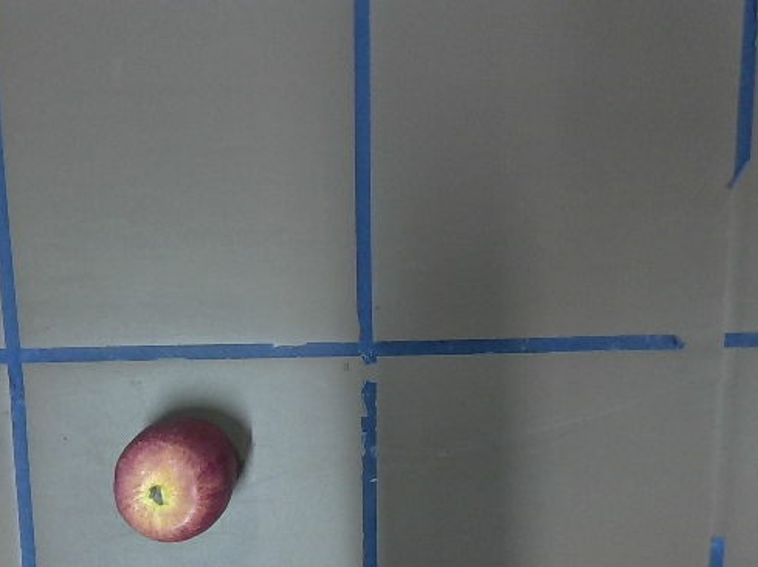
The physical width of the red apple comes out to 81 mm.
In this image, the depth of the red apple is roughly 433 mm.
